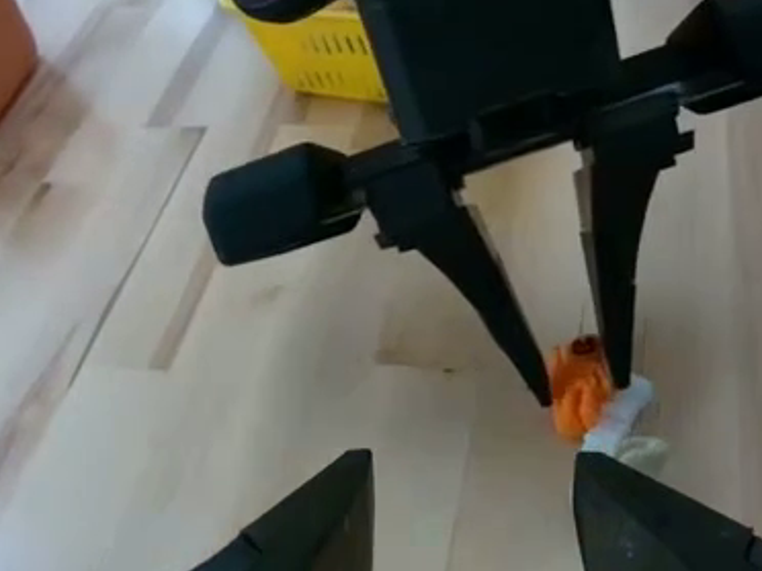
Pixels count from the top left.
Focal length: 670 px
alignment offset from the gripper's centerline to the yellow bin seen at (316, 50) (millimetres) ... 60 left, 90 up
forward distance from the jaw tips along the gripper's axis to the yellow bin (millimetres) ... 262
